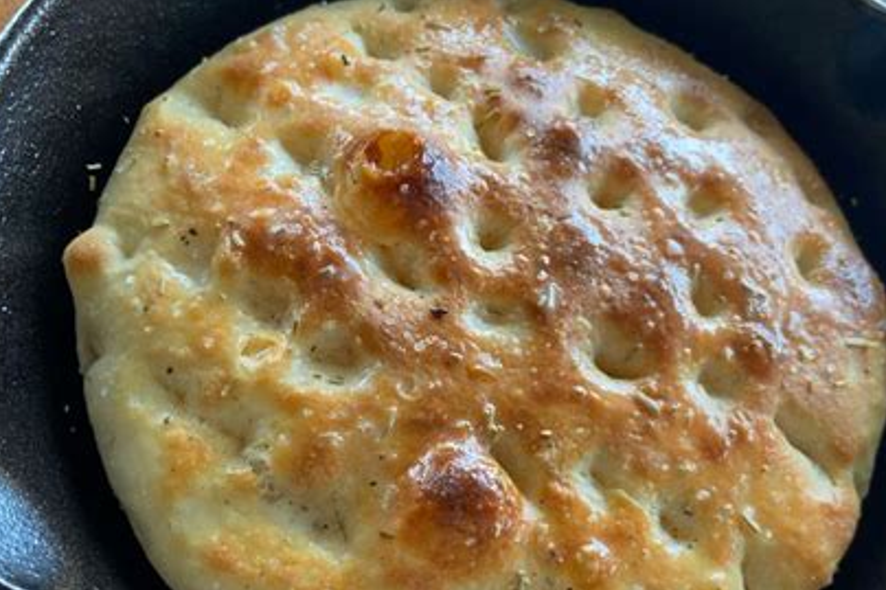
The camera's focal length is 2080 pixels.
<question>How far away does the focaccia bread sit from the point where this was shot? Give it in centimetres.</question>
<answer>Approximately 47.7 centimetres</answer>
